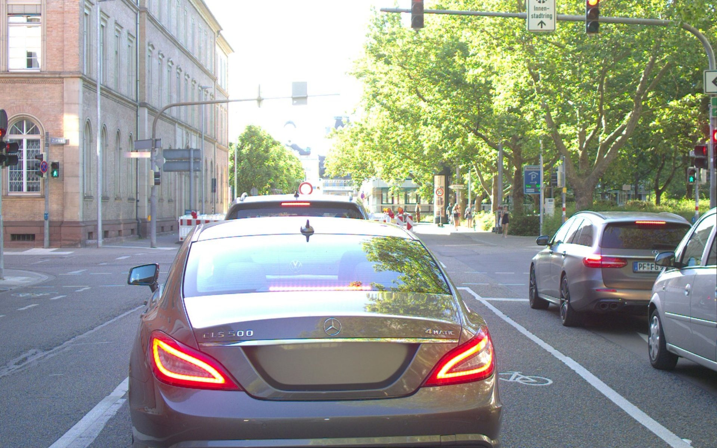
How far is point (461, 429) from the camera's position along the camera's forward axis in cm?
572

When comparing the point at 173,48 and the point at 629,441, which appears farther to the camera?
the point at 173,48

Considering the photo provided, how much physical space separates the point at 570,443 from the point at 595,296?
717 centimetres

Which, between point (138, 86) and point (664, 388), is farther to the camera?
point (138, 86)

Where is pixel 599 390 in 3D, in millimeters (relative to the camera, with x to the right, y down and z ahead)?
(2023, 1415, 10634)

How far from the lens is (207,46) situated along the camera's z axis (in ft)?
250

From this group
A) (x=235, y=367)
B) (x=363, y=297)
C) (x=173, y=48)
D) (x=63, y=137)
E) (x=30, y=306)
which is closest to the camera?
(x=235, y=367)

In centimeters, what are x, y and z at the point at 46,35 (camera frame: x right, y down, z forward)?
(-1216, -719, 5029)

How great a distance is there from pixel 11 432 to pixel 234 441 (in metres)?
3.71

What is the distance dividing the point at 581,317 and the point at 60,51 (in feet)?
104

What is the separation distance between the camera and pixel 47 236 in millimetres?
44553

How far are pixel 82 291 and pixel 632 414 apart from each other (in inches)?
597

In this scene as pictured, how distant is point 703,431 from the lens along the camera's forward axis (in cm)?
876

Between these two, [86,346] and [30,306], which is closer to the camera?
[86,346]

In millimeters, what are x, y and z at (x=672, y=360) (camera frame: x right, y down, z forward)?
(2905, 1288, 11776)

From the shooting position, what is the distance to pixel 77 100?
44.3 m

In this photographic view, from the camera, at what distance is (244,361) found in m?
5.70

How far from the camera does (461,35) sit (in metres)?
57.0

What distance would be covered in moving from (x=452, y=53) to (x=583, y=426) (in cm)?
5818

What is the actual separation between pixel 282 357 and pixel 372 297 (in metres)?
0.67

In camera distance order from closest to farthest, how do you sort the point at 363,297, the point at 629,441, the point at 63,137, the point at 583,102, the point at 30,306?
the point at 363,297 < the point at 629,441 < the point at 30,306 < the point at 63,137 < the point at 583,102

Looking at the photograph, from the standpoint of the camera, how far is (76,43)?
44233 mm

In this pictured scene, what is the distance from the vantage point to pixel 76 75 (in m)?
44.2
